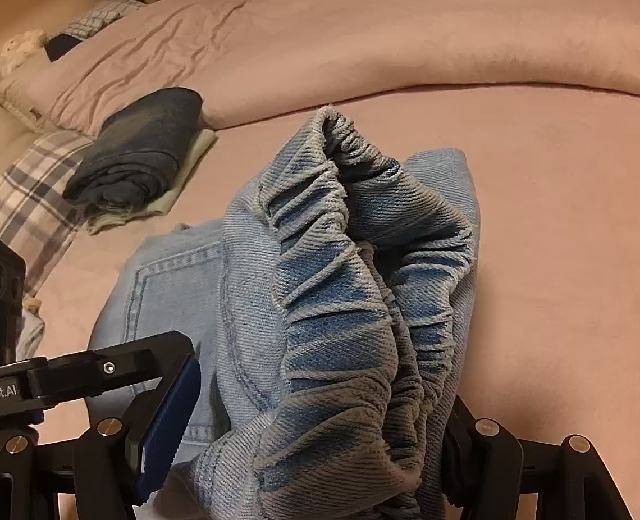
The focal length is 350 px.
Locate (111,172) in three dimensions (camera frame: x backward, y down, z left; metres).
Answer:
(-0.379, -0.115, 0.265)

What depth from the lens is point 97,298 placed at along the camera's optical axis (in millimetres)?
343

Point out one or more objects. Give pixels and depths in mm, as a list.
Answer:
- pale green cloth [188, 177]: 433 mm
- rolled pink duvet [411, 35]: 315 mm

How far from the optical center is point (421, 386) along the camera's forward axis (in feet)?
0.272

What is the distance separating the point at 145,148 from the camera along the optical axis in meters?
0.382

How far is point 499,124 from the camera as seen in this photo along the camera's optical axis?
0.877 ft

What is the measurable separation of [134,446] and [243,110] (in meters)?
0.455

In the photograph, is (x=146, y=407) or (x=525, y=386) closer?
(x=146, y=407)

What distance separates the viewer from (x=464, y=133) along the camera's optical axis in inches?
10.95

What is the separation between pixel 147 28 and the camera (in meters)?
0.638

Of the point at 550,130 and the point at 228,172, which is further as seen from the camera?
the point at 228,172

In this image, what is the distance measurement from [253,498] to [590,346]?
0.173 metres

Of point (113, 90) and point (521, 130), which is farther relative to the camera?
point (113, 90)

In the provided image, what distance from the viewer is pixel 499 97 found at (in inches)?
11.41

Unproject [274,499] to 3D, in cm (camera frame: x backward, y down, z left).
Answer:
(-6.5, 5.4, 0.9)

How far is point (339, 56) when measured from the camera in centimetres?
35.7

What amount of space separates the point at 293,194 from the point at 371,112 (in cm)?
30.9

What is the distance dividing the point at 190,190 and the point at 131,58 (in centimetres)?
50.0
